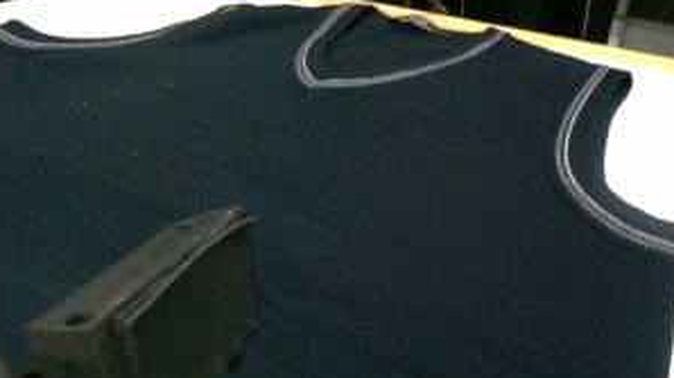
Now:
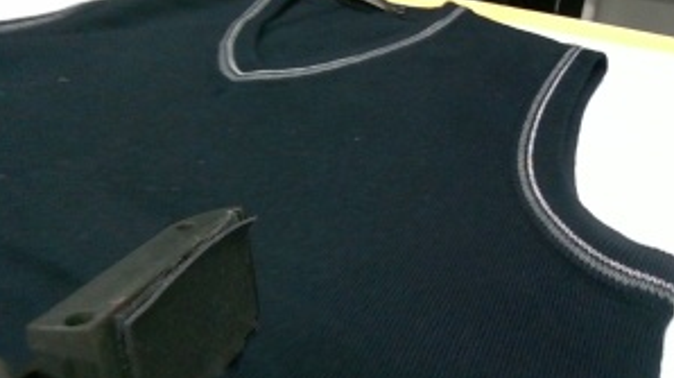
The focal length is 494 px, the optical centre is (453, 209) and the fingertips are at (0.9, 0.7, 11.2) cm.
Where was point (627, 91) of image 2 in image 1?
[651, 104]
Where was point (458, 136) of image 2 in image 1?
[503, 135]
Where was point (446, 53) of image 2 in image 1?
[490, 69]
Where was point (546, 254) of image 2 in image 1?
[580, 225]
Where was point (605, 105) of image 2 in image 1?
[631, 116]
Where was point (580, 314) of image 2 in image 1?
[609, 268]
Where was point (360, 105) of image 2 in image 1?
[419, 109]
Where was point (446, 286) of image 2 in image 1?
[499, 246]
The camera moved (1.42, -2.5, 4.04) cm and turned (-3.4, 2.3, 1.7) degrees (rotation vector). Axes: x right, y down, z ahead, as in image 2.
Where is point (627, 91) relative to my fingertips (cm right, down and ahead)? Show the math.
In image 1: (651, 104)
Lens distortion: small
Corrected for the turn = (651, 104) rotated by (3.4, -2.3, -1.7) degrees = (627, 69)
Disparity in y = 69 − 91 = -22 px
Pixels from centre = 69 − 209 = -140 px
Depth = (focal length × move down − pixels from centre × move ahead) ÷ disparity = (494 × (-2.5) − (-140) × 4.04) ÷ (-22) = (-1235 − (-565.6)) ÷ (-22) = -669.4 ÷ (-22) = 30.4 cm
Right of the camera = (x − centre x) × depth ÷ focal length = (627 − 453) × 30.4 ÷ 494 = 10.7 cm
Down from the camera = (y − centre y) × depth ÷ focal length = (91 − 209) × 30.4 ÷ 494 = -7.3 cm
From the fingertips = (right, down, depth) − fingertips = (10.7, -7.3, 30.4) − (0.9, 0.7, 11.2) = (9.8, -8.0, 19.2) cm
Would the fingertips close on that exact spot? no
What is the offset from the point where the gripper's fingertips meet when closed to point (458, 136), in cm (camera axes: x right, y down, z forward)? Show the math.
In image 1: (503, 135)
Lens distortion: small
Corrected for the turn = (503, 135) rotated by (3.4, -2.3, -1.7) degrees = (481, 104)
Disparity in y = 104 − 136 = -32 px
Pixels from centre = 104 − 209 = -105 px
Depth = (focal length × move down − pixels from centre × move ahead) ÷ disparity = (494 × (-2.5) − (-105) × 4.04) ÷ (-32) = (-1235 − (-424.2)) ÷ (-32) = -810.8 ÷ (-32) = 25.3 cm
Right of the camera = (x − centre x) × depth ÷ focal length = (458 − 453) × 25.3 ÷ 494 = 0.3 cm
Down from the camera = (y − centre y) × depth ÷ focal length = (136 − 209) × 25.3 ÷ 494 = -3.7 cm
From the fingertips = (right, down, depth) − fingertips = (0.3, -3.7, 25.3) − (0.9, 0.7, 11.2) = (-0.6, -4.4, 14.1) cm
Would the fingertips close on that exact spot? no
